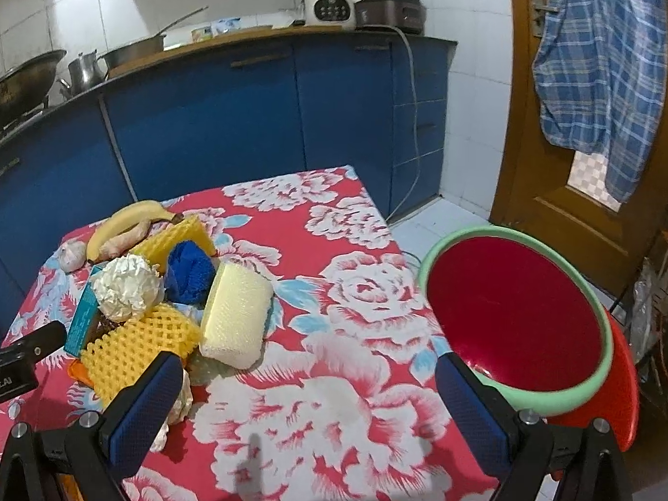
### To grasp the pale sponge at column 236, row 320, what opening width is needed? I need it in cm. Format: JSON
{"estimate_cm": 4.9}

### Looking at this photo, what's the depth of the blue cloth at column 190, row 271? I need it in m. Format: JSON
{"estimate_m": 0.227}

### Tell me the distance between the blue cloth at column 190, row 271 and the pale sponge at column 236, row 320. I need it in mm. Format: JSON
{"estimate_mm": 57}

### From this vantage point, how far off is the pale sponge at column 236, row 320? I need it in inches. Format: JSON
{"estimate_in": 8.4}

